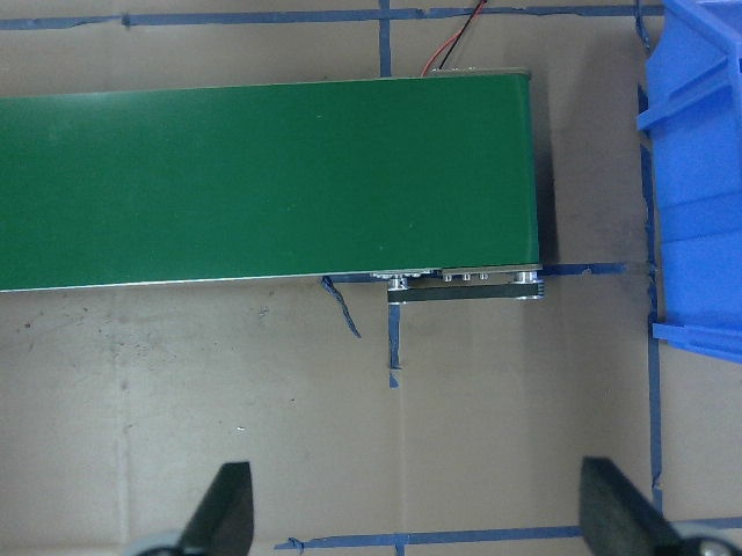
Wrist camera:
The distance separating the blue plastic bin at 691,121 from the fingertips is 400mm.
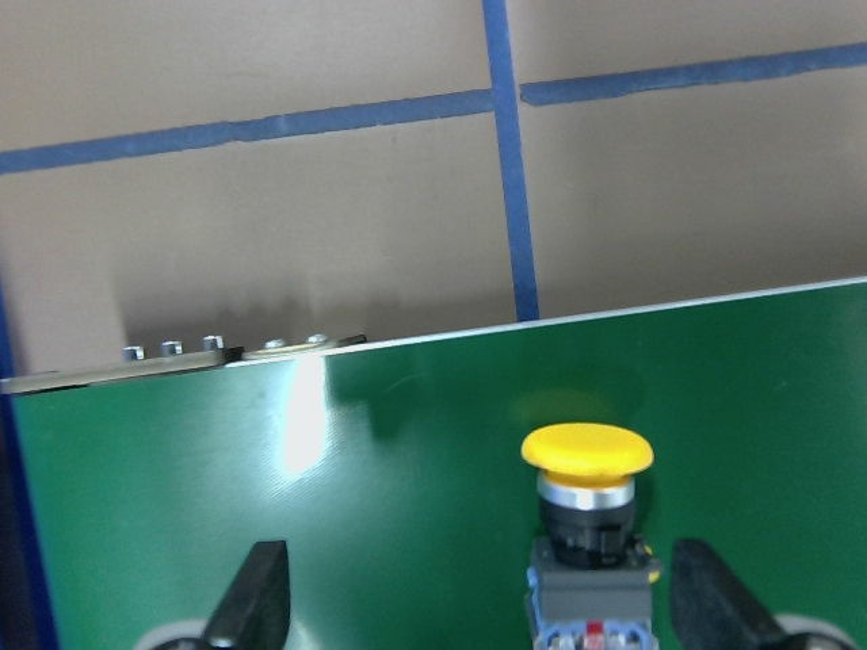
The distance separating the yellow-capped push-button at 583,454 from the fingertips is 52mm.
